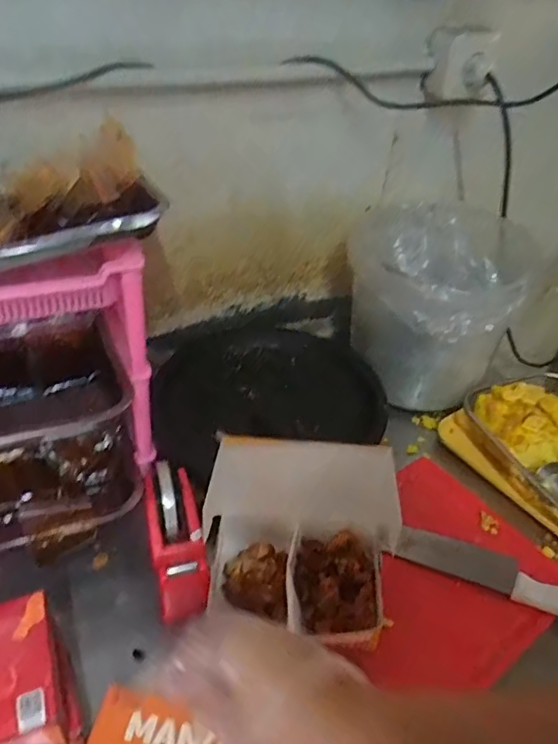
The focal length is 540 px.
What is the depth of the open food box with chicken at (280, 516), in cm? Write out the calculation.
Endpoints: (326, 443), (327, 644)
Physical span ~ 20.7 cm
Apparent span = sqrt((327 - 326)**2 + (644 - 443)**2) = 201 px
Distance = focal length * physical span / apparent span = 540 * 20.7 / 201 = 55.6 cm
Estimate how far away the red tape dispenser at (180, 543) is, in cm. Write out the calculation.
Endpoints: (161, 462), (190, 618)
Physical span ~ 17.5 cm
Apparent span = sqrt((190 - 161)**2 + (618 - 462)**2) = 159 px
Distance = focal length * physical span / apparent span = 540 * 17.5 / 159 = 59.4 cm
